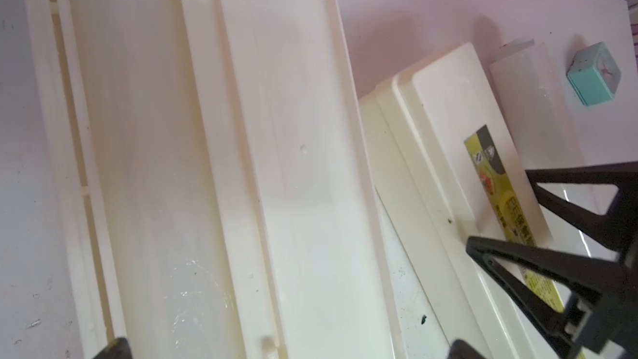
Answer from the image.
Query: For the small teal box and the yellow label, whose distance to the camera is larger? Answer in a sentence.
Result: It's the small teal box.
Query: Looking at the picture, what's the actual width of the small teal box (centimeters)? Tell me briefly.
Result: About 6.6 cm across.
